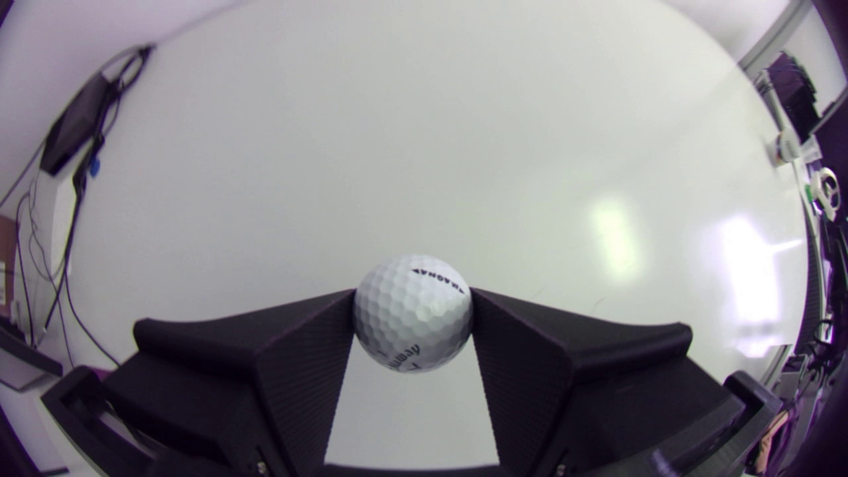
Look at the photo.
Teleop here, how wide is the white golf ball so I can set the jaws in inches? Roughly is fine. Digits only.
2
